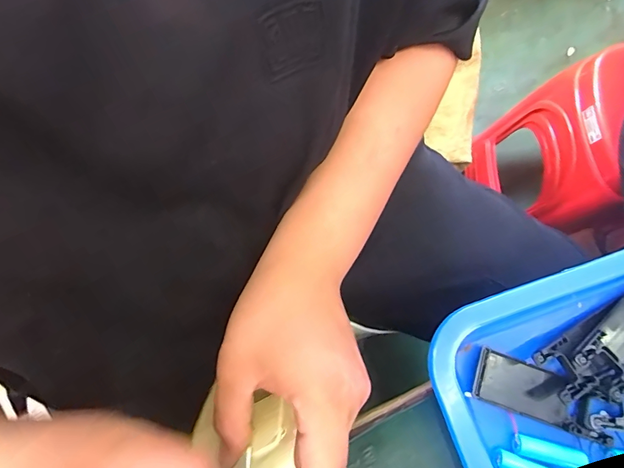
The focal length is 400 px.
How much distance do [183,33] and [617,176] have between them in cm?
66.7

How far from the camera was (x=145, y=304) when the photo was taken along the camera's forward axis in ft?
0.846

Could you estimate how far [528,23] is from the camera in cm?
122.5

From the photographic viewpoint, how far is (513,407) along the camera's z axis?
292 mm

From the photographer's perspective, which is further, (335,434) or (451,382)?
(451,382)

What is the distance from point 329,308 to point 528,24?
4.517 feet

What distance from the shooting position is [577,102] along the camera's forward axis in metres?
0.655

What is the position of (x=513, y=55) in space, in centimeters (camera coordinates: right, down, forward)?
(63.7, -56.3, 124.2)

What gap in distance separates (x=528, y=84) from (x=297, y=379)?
4.316 feet

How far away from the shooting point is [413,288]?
43.3 centimetres

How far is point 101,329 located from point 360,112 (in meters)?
0.217

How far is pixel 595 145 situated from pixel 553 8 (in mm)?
857

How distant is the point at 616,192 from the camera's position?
603mm

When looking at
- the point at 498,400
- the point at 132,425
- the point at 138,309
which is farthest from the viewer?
the point at 498,400

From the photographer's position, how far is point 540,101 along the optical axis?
75.9 cm

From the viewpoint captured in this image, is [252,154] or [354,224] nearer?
[252,154]

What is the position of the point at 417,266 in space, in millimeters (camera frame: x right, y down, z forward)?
(116, 36, 437)

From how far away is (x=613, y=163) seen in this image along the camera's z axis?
0.589 meters

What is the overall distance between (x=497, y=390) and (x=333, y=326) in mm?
151

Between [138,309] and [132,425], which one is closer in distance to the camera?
[132,425]

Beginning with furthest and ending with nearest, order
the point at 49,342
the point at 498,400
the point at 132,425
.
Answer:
the point at 498,400
the point at 49,342
the point at 132,425

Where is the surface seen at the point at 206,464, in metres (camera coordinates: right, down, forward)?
(-0.051, 0.111, 0.194)

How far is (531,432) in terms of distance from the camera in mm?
284
